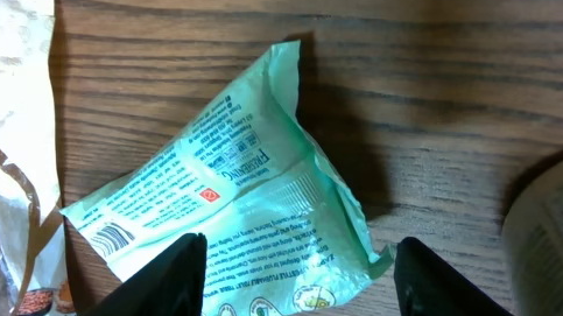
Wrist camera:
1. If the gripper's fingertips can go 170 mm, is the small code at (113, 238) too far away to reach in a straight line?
No
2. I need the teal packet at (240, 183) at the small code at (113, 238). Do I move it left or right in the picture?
Left
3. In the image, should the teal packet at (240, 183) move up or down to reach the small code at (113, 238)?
Down
